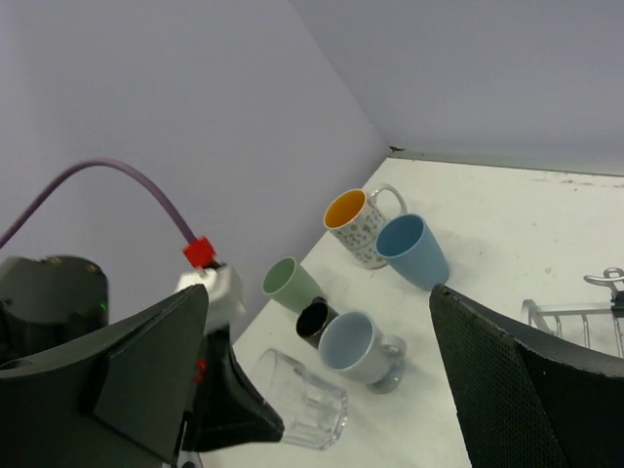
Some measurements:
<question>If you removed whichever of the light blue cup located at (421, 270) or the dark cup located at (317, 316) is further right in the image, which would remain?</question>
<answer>the dark cup</answer>
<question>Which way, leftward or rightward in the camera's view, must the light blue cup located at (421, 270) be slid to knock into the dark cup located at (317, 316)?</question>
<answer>leftward</answer>
